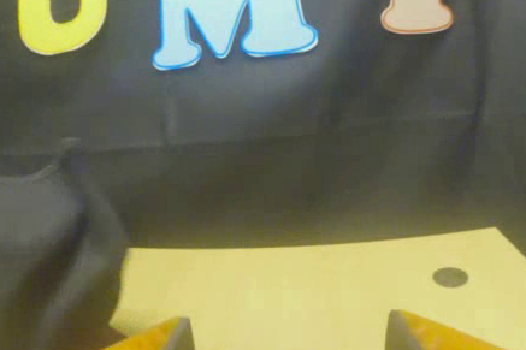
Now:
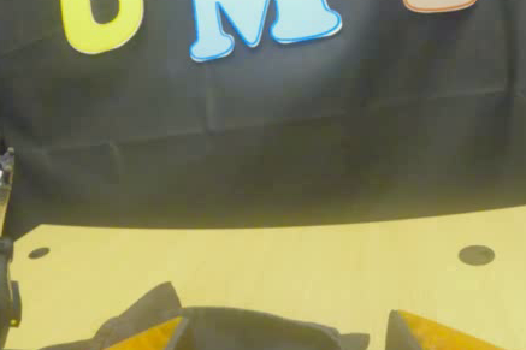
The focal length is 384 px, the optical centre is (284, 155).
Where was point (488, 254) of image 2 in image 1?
[461, 276]
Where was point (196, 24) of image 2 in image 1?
[162, 30]
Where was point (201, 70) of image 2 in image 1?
[163, 79]
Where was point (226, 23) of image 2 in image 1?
[195, 31]
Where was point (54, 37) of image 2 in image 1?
[7, 34]
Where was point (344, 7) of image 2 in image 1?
[321, 23]
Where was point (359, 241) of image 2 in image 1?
[329, 264]
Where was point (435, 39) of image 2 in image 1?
[409, 60]
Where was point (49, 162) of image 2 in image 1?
out of view
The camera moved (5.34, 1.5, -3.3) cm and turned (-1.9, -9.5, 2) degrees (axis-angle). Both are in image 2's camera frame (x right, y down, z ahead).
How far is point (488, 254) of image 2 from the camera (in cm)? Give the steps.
In image 1: (461, 276)
Lens distortion: too large to triangulate
Depth ≈ 48.5 cm
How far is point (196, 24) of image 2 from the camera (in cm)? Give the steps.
In image 1: (162, 30)
Lens distortion: too large to triangulate
Depth ≈ 79.0 cm
